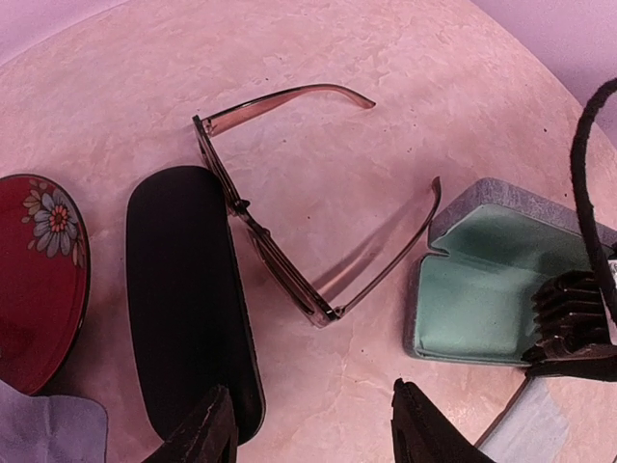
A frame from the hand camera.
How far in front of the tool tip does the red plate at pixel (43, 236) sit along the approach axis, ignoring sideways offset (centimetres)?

approx. 9.8 cm

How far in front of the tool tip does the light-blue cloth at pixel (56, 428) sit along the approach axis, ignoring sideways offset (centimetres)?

approx. 1.3 cm

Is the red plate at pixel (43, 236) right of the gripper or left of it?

left

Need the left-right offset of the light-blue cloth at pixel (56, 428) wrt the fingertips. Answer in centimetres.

15.4 cm left

